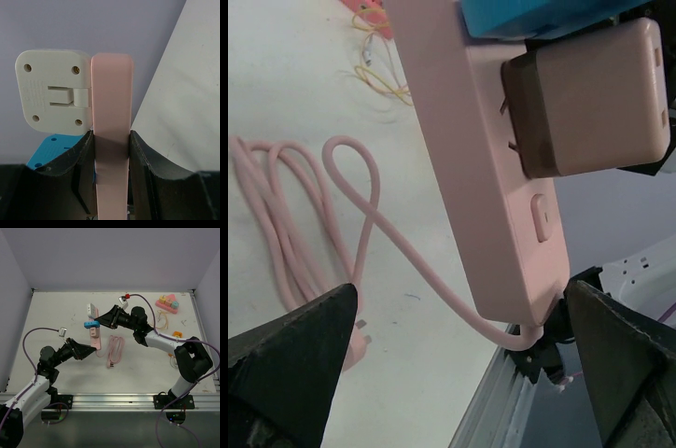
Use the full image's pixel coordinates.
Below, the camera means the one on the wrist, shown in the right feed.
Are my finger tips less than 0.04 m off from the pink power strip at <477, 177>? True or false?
False
